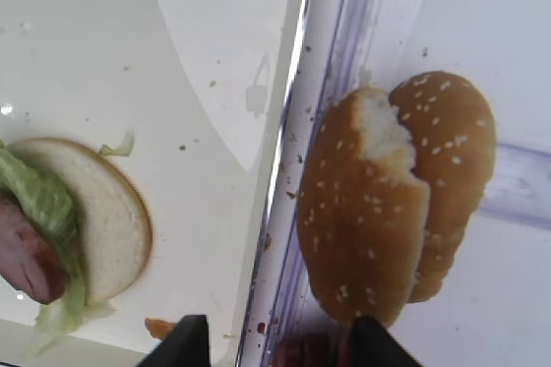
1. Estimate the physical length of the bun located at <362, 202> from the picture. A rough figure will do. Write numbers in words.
Eighty-one millimetres
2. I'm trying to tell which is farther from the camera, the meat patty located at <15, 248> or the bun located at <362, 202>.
The meat patty
